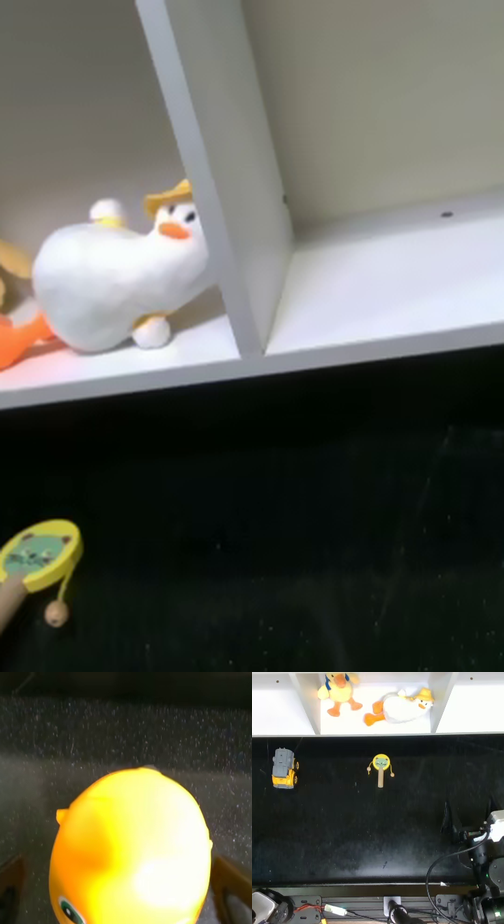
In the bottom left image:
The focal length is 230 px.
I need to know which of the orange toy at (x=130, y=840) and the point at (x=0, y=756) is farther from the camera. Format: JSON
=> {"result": "point at (x=0, y=756)"}
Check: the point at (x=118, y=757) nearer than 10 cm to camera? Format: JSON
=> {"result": false}
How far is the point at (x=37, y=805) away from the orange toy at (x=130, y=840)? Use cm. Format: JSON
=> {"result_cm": 16.6}
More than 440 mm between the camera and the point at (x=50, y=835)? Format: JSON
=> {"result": false}
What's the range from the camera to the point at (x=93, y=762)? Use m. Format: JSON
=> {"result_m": 0.241}
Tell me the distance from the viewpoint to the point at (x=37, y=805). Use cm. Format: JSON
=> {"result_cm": 21.8}
